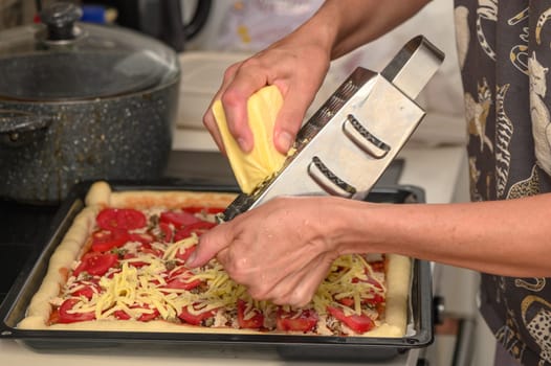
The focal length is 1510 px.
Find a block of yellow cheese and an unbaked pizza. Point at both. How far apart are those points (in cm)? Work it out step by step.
Block of yellow cheese: pixel (262, 138), depth ≈ 135.2 cm
Unbaked pizza: pixel (204, 298), depth ≈ 143.2 cm
Offset across the image ≈ 16.0 cm
Depth offset = 143.2 - 135.2 = 8.0 cm
Total distance = √(offset across the image² + depth offset²) = √(16.0² + 8.0²) = 17.9 cm
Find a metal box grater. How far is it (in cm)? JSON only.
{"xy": [353, 132], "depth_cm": 132.5}
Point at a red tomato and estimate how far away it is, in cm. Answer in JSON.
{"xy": [120, 219], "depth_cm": 159.8}
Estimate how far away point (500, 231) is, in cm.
121.2
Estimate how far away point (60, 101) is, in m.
1.61
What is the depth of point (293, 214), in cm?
125.2
